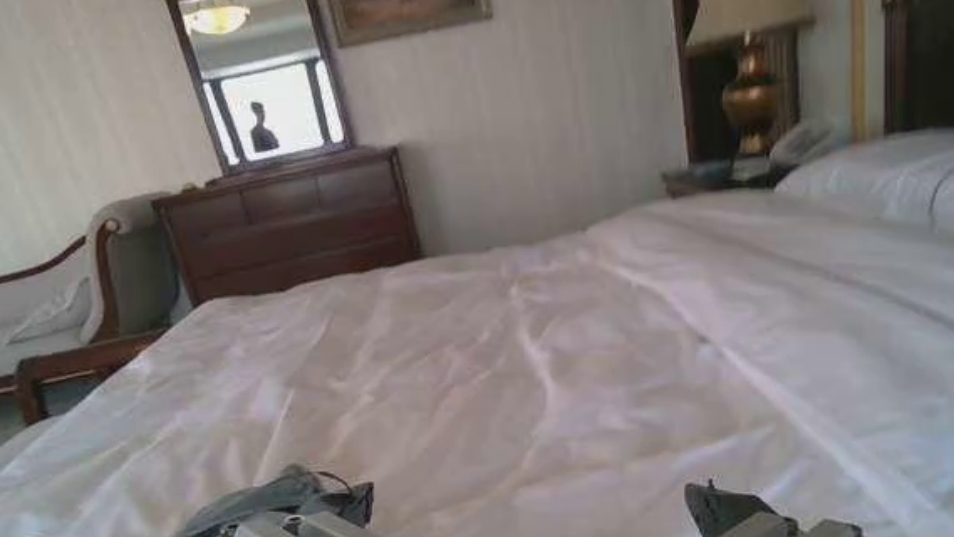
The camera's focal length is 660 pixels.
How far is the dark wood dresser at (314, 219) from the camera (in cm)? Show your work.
True size ≈ 112.8 cm
Edge pixels: (175, 251), (408, 199)
Size in the image = √((408 − 175)² + (251 − 199)²) = 239 px
Distance = focal length × true size / size in the image = 660 × 112.8 / 239 = 311.5 cm
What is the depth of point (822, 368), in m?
0.679
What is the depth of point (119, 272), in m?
2.904
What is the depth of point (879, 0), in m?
1.948
